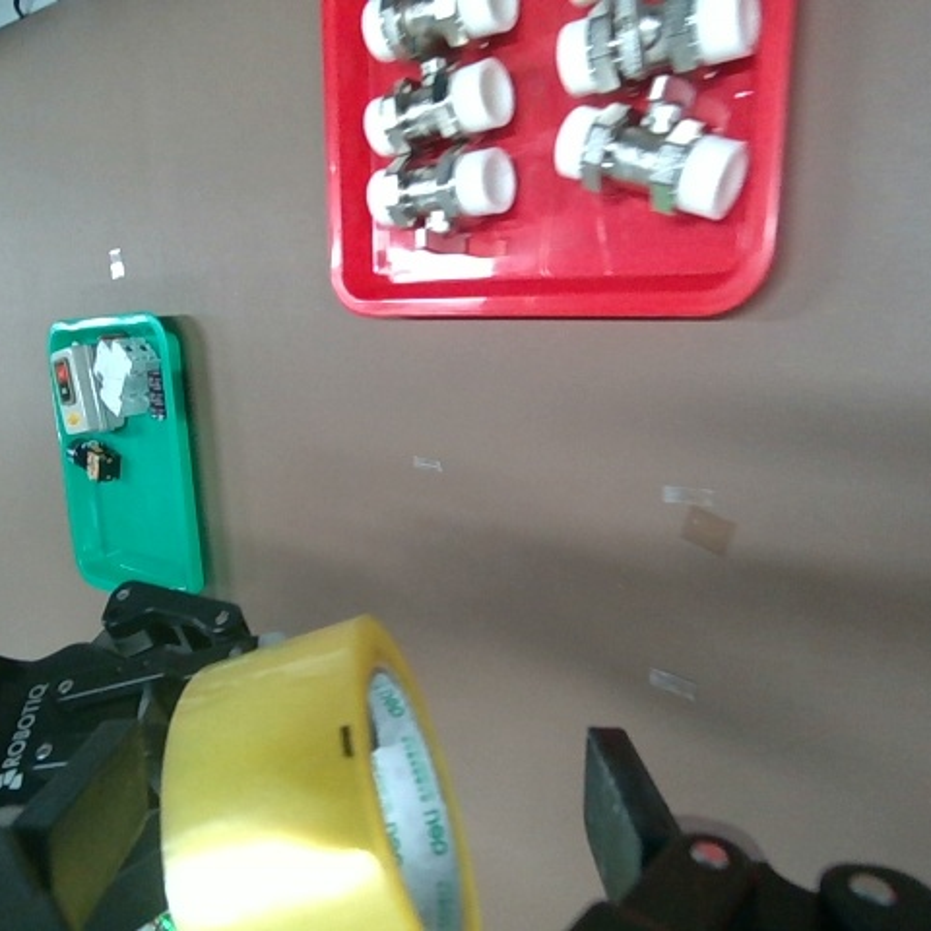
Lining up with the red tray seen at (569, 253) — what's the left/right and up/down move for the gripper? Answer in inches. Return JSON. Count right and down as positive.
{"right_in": 4.4, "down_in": -6.4}
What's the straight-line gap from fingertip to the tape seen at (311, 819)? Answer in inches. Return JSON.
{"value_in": 0.8}
